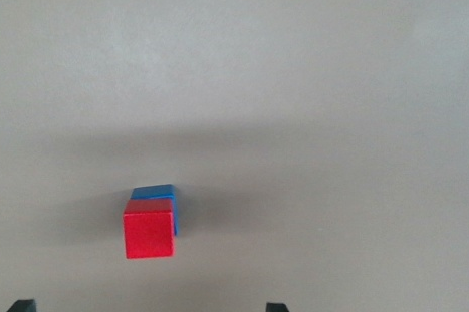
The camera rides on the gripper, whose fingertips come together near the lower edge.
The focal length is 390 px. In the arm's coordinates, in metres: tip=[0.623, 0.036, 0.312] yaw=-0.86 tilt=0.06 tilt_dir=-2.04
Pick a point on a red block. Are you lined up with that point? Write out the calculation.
Red block: pixel (148, 218)
Spot straight below the gripper: (163, 174)
Offset right in the image ≈ -0.014 m
Offset up in the image ≈ -0.025 m
Image right, in the arm's axes = (cos(yaw), sin(yaw)) = (cos(-0.86), sin(-0.86)) = (0.652, -0.758)
Image up, in the arm's axes = (-sin(yaw), cos(yaw)) = (0.758, 0.652)
Move = offset right × image right + offset up × image up = -0.014 × (0.652, -0.758) + (-0.025) × (0.758, 0.652) = (-0.028, -0.006) m
Goal = tip + move = (0.623, 0.036) + (-0.028, -0.006) = (0.595, 0.030) m
Length of the move = √((-0.028)² + (-0.006)²) = 0.029 m
Lined up (within 0.02 m)? 0.029 ≥ 0.02, so no
